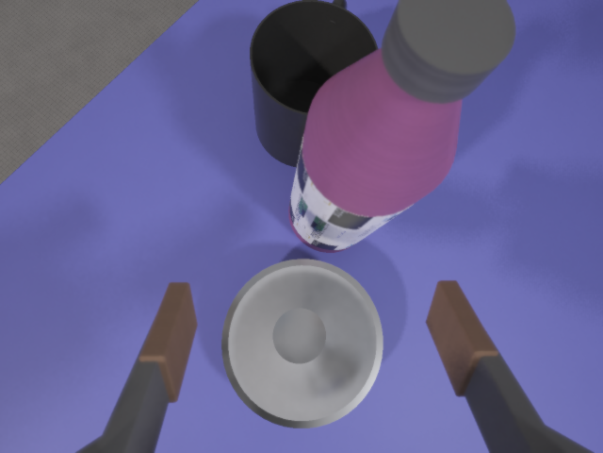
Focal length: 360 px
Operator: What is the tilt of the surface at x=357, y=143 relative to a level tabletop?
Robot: 65°
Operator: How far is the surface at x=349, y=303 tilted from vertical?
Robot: 39°
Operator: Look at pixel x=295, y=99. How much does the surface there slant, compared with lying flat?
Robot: 0°
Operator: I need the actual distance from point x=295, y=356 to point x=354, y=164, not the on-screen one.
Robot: 16.8 centimeters
